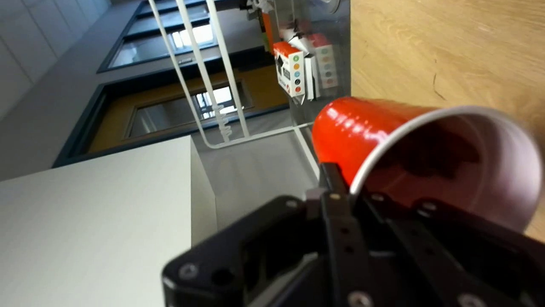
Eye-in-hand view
measured depth of the cup at (x=351, y=128) (centimeters):
16.5
depth at point (x=234, y=287) (centimeters):
8.7
range delta point (x=313, y=70) minus point (x=460, y=166) (centimeters):
89.6
point (x=322, y=28) camera distance (centimeters):
84.3
point (x=331, y=30) depth (centimeters):
77.9
additional distance point (x=446, y=56) beyond point (x=352, y=290) (centimeters):
31.9
